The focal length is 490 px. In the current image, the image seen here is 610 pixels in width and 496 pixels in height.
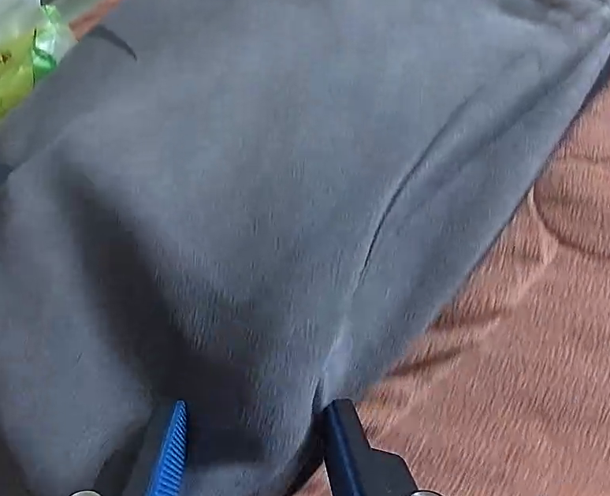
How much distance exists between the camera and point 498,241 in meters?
0.162

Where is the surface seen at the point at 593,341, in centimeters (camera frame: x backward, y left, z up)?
(-13.9, -9.4, -2.8)

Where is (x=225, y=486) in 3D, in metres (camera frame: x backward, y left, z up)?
(-0.116, 0.020, -0.061)

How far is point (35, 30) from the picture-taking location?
0.265 meters

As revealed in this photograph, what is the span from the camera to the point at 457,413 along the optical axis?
5.44 inches

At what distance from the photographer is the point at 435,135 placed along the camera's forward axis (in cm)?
15.5

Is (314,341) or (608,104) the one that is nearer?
(314,341)

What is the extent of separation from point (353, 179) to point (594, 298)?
0.091 meters

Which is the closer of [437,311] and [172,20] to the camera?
[437,311]

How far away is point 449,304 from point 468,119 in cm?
6.2

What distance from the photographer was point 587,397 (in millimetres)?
131

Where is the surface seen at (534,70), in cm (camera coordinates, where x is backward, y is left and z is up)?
(-16.8, -8.9, 6.9)

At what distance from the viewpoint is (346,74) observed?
0.555 feet

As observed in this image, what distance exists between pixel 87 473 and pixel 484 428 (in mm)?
114

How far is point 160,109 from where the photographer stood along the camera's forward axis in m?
0.176

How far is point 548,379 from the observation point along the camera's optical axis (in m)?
0.137

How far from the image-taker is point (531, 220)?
0.165m

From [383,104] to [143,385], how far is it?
11.6 centimetres

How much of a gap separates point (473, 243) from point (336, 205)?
0.047 metres

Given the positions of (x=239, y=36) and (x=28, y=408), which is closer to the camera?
(x=28, y=408)
